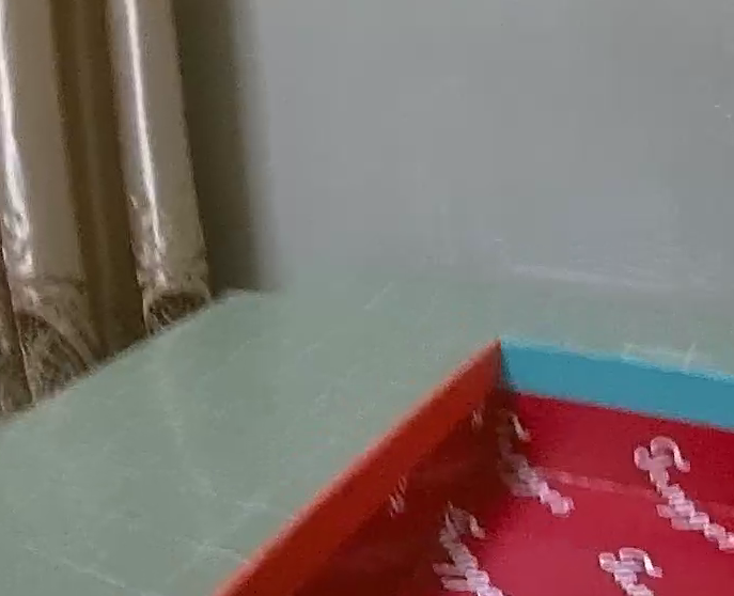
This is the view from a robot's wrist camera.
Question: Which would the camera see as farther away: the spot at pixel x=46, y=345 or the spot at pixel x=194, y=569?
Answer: The spot at pixel x=46, y=345

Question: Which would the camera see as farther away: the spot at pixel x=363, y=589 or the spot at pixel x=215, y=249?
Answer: The spot at pixel x=215, y=249

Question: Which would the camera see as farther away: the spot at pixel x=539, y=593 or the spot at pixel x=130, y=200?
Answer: The spot at pixel x=130, y=200

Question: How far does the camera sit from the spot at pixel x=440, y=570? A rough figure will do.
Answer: 271 mm

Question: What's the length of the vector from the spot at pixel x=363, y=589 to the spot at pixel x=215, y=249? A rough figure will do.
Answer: 513 mm

